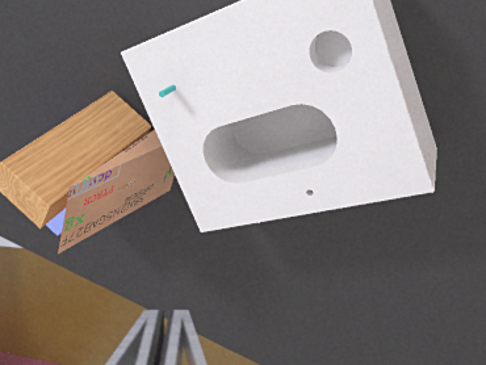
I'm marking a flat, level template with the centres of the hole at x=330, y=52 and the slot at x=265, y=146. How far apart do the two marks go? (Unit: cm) 6.7 cm
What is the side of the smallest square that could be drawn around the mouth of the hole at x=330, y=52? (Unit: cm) 2.2 cm
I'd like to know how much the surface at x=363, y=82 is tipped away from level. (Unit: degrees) 0°
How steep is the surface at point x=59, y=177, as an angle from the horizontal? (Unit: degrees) 78°
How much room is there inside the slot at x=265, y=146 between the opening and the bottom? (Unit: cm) 4.7 cm
